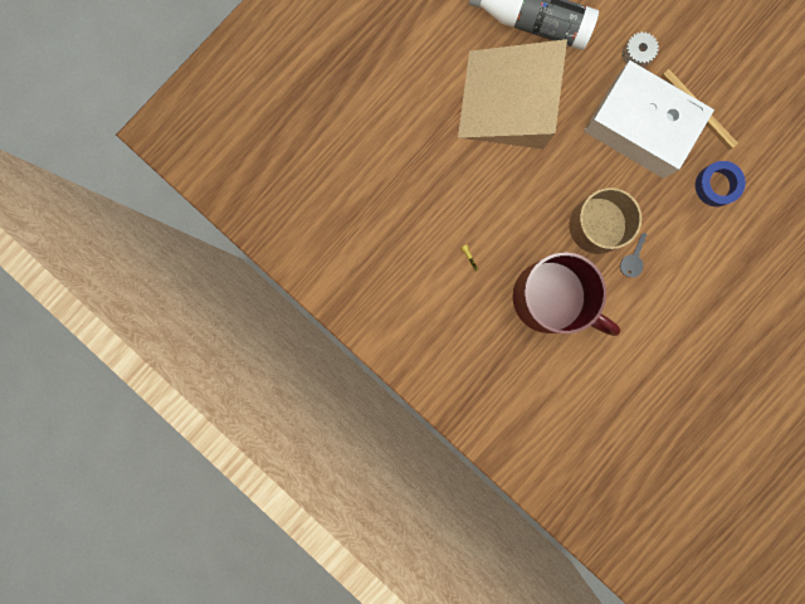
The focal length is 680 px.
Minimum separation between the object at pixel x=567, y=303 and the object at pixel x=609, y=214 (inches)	1.0 in
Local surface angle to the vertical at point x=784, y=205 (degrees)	90°
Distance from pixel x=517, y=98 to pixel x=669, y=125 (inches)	6.8 in
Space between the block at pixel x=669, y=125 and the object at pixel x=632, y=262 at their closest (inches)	2.7 in
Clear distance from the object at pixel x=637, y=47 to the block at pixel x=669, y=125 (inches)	0.6 in
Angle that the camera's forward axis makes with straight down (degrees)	2°
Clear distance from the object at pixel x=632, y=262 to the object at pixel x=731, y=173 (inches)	3.0 in
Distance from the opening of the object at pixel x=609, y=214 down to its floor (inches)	1.9 in
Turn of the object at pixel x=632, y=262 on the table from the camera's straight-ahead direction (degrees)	14°
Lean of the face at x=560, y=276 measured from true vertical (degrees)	90°
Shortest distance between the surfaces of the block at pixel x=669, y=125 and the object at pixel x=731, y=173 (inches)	1.3 in
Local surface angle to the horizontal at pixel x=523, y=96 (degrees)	32°
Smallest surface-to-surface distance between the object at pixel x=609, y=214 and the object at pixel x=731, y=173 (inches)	3.5 in
